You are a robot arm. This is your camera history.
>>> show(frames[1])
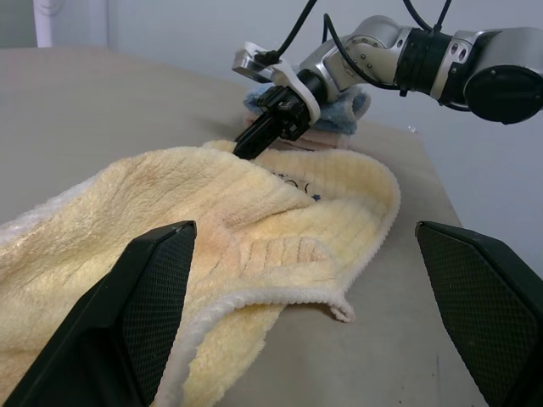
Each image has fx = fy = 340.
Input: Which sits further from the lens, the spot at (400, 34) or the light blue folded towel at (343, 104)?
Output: light blue folded towel at (343, 104)
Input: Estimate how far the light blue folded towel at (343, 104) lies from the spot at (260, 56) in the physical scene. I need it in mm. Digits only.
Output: 108
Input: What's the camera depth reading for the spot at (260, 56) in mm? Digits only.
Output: 338
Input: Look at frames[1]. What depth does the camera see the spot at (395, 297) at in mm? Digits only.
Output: 236
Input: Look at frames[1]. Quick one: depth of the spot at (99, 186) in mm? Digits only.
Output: 177
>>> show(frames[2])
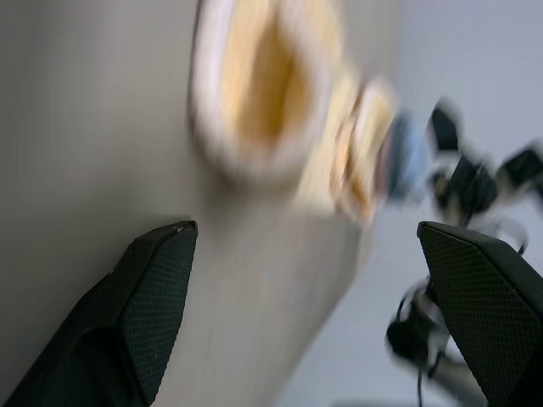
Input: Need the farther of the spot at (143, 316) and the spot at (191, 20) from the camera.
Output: spot at (191, 20)
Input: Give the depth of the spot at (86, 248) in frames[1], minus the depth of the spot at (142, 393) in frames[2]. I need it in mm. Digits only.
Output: 107
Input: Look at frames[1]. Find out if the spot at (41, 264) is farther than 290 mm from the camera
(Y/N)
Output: N.
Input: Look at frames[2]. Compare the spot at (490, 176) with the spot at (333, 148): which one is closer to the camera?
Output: spot at (333, 148)
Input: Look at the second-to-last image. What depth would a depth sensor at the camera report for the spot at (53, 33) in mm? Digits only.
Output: 816
